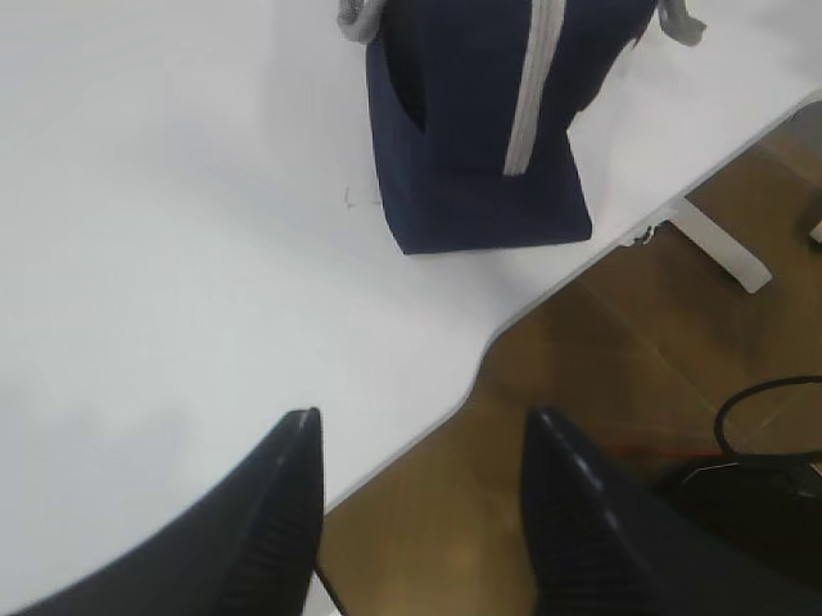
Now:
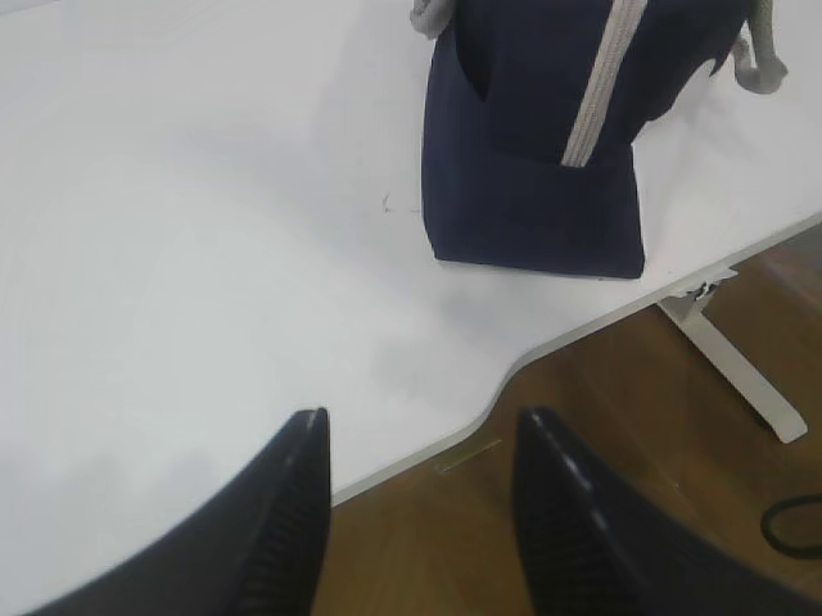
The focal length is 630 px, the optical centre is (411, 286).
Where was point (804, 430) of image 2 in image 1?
[769, 278]
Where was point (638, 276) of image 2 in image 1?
[589, 238]
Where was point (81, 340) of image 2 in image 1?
[97, 389]
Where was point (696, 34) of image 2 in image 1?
[611, 38]
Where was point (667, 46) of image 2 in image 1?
[584, 57]
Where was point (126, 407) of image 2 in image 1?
[155, 445]
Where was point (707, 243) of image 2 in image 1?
[649, 189]
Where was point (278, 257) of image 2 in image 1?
[256, 273]
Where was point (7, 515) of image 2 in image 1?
[79, 559]
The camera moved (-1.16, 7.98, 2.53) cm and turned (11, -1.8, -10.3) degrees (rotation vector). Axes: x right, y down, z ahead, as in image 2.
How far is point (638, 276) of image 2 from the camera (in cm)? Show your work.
Same point in image 1: (589, 238)
Lens distortion: small
With the camera's turn undone = (589, 238) rotated by (-11, 1.8, 10.3) degrees = (607, 394)
Shift in y = 394 - 276 = 118 px
Pixels from centre = 394 - 286 = 108 px
Depth = (focal length * move down - pixels from centre * move ahead) / shift = (630 * 7.98 - 108 * 2.53) / 118 = (5027.4 - 273.24) / 118 = 4754.16 / 118 = 40.3 cm
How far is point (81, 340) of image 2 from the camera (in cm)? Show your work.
Same point in image 1: (97, 389)
Lens distortion: small
With the camera's turn undone = (97, 389) rotated by (-11, 1.8, 10.3) degrees = (84, 456)
Shift in y = 456 - 340 = 116 px
Pixels from centre = 456 - 286 = 170 px
Depth = (focal length * move down - pixels from centre * move ahead) / shift = (630 * 7.98 - 170 * 2.53) / 116 = (5027.4 - 430.1) / 116 = 4597.3 / 116 = 39.6 cm
